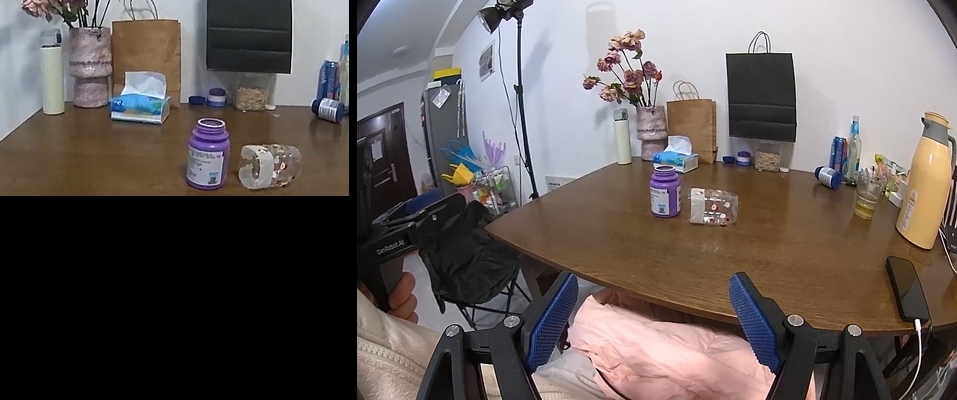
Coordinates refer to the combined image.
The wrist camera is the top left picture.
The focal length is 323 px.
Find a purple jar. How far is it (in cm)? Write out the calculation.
Location: (208, 153)
Edges: (187, 152), (229, 156)
Size in pixels = √((229 - 187)² + (156 - 152)²) = 42 px
Real size ≈ 6.2 cm
Distance = focal length × real size / size in pixels = 323 × 6.2 / 42 = 47.7 cm
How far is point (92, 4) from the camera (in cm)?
91.2
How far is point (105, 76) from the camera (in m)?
0.965
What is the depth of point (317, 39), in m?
0.964
